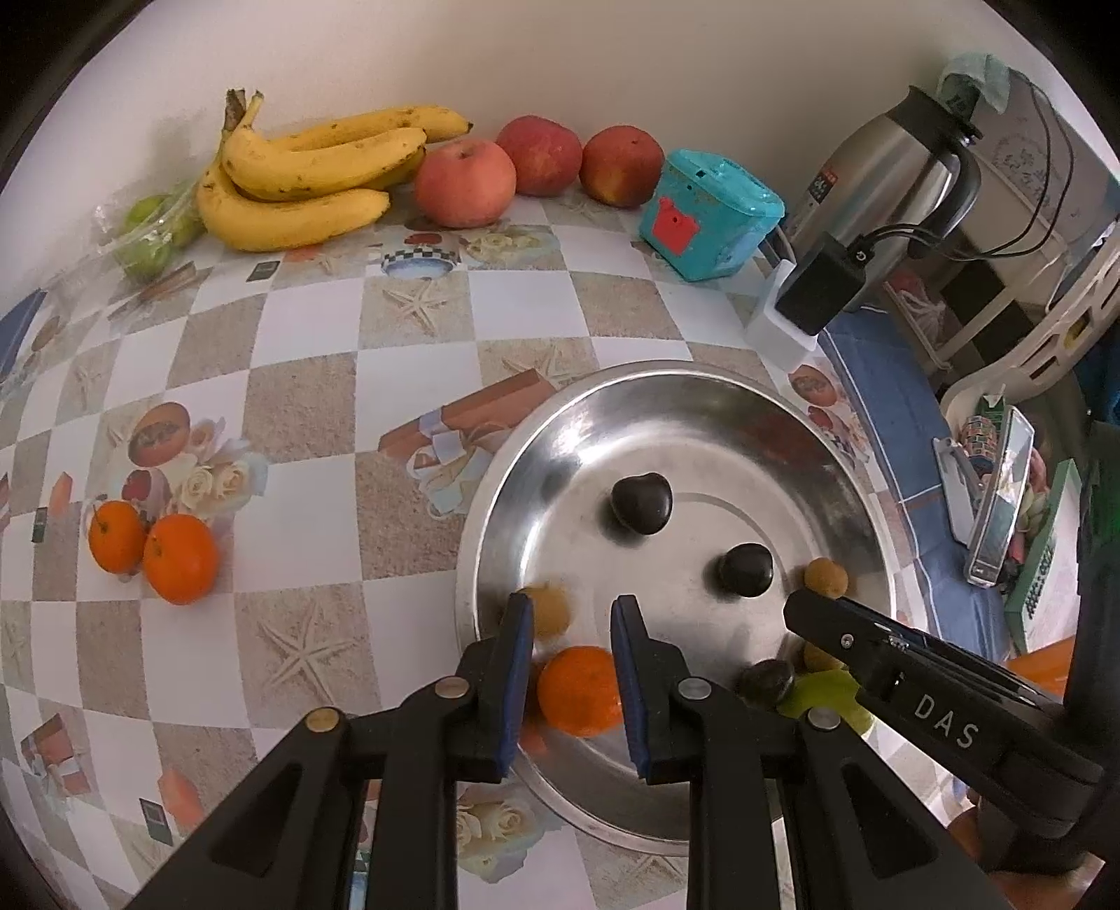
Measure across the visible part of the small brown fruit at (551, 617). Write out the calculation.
Real size ≈ 2.5 cm
Edge pixels: (543, 583), (557, 638)
Size in the image = √((557 − 543)² + (638 − 583)²) = 57 px
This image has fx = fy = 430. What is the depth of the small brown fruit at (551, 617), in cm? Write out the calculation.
Depth = focal length × real size / size in the image = 430 × 2.5 / 57 = 18.9 cm
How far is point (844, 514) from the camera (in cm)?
22.0
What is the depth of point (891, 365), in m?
0.35
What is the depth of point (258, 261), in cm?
21.6
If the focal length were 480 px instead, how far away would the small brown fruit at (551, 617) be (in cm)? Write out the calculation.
Depth = focal length × real size / size in the image = 480 × 2.5 / 57 = 21.1 cm
